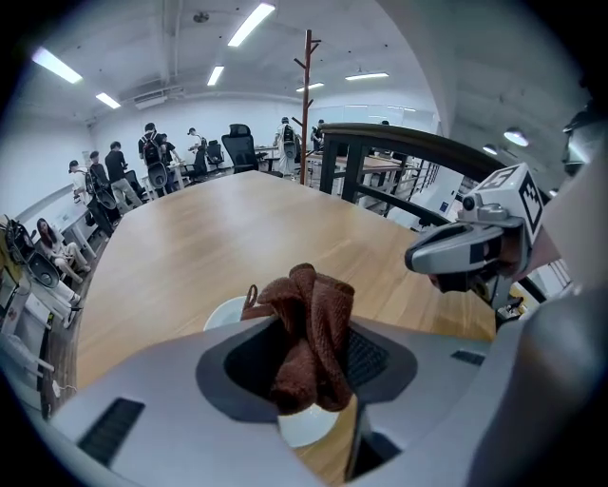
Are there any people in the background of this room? Yes, several people.
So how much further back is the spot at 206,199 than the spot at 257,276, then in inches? About 9.7 inches
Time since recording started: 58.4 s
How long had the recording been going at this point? 58.4 seconds
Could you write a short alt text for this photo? A gripper holds a brown cloth over a white dish on a wooden table in a busy room.
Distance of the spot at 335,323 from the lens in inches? About 2.8 inches
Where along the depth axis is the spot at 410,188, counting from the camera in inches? About 85.1 inches
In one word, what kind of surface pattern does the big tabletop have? Woodgrain
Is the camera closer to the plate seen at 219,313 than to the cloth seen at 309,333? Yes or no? No
